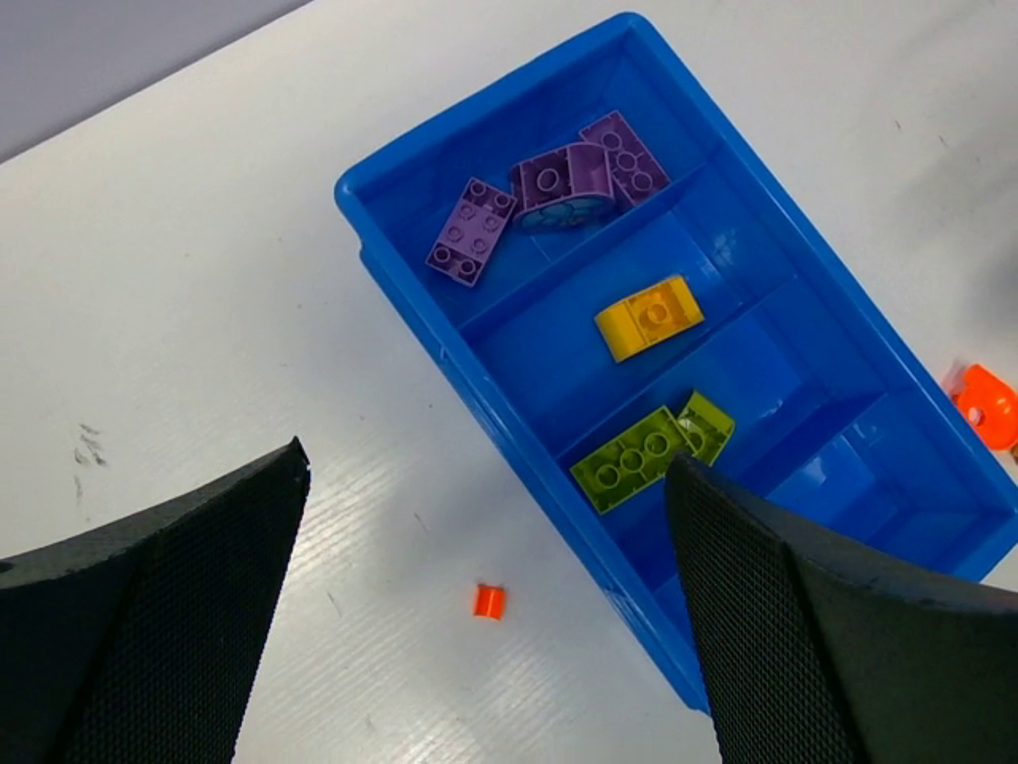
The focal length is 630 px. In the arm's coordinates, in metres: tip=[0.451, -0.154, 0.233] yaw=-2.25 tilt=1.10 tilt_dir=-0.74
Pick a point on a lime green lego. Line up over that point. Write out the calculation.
Lime green lego: pixel (630, 462)
Where the gripper would land: (456, 497)
Gap right in the picture ~ 0.095 m
Gap up in the picture ~ 0.019 m
Picture right, in the arm's axes = (cos(yaw), sin(yaw)) = (cos(-2.25), sin(-2.25)) = (-0.628, -0.778)
Picture up, in the arm's axes = (-sin(yaw), cos(yaw)) = (0.778, -0.628)
Move = gap right * picture right + gap up * picture up = 0.095 * (-0.628, -0.778) + 0.019 * (0.778, -0.628) = (-0.045, -0.086) m
Target = tip + move = (0.451, -0.154) + (-0.045, -0.086) = (0.406, -0.240) m
Length of the move = sqrt((-0.045)**2 + (-0.086)**2) = 0.097 m
Lined up already (within 0.02 m)? 0.097 >= 0.02, so no
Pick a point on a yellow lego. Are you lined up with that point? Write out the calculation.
Yellow lego: pixel (659, 311)
Where the gripper would land: (456, 497)
Gap right in the picture ~ 0.120 m
Gap up in the picture ~ 0.112 m
Picture right, in the arm's axes = (cos(yaw), sin(yaw)) = (cos(-2.25), sin(-2.25)) = (-0.628, -0.778)
Picture up, in the arm's axes = (-sin(yaw), cos(yaw)) = (0.778, -0.628)
Move = gap right * picture right + gap up * picture up = 0.120 * (-0.628, -0.778) + 0.112 * (0.778, -0.628) = (0.012, -0.164) m
Target = tip + move = (0.451, -0.154) + (0.012, -0.164) = (0.463, -0.318) m
Length of the move = sqrt(0.012**2 + (-0.164)**2) = 0.164 m
Lined up (within 0.02 m)? 0.164 >= 0.02, so no
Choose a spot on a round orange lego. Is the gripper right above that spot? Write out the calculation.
Round orange lego: pixel (983, 398)
Where the gripper would land: (456, 497)
Gap right in the picture ~ 0.342 m
Gap up in the picture ~ 0.067 m
Picture right, in the arm's axes = (cos(yaw), sin(yaw)) = (cos(-2.25), sin(-2.25)) = (-0.628, -0.778)
Picture up, in the arm's axes = (-sin(yaw), cos(yaw)) = (0.778, -0.628)
Move = gap right * picture right + gap up * picture up = 0.342 * (-0.628, -0.778) + 0.067 * (0.778, -0.628) = (-0.163, -0.308) m
Target = tip + move = (0.451, -0.154) + (-0.163, -0.308) = (0.288, -0.462) m
Length of the move = sqrt((-0.163)**2 + (-0.308)**2) = 0.348 m
Lined up (within 0.02 m)? 0.348 >= 0.02, so no
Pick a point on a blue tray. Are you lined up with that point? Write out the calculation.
Blue tray: pixel (800, 373)
Where the gripper would land: (456, 497)
Gap right in the picture ~ 0.216 m
Gap up in the picture ~ 0.081 m
Picture right, in the arm's axes = (cos(yaw), sin(yaw)) = (cos(-2.25), sin(-2.25)) = (-0.628, -0.778)
Picture up, in the arm's axes = (-sin(yaw), cos(yaw)) = (0.778, -0.628)
Move = gap right * picture right + gap up * picture up = 0.216 * (-0.628, -0.778) + 0.081 * (0.778, -0.628) = (-0.073, -0.219) m
Target = tip + move = (0.451, -0.154) + (-0.073, -0.219) = (0.378, -0.373) m
Length of the move = sqrt((-0.073)**2 + (-0.219)**2) = 0.231 m
Lined up (within 0.02 m)? 0.231 >= 0.02, so no
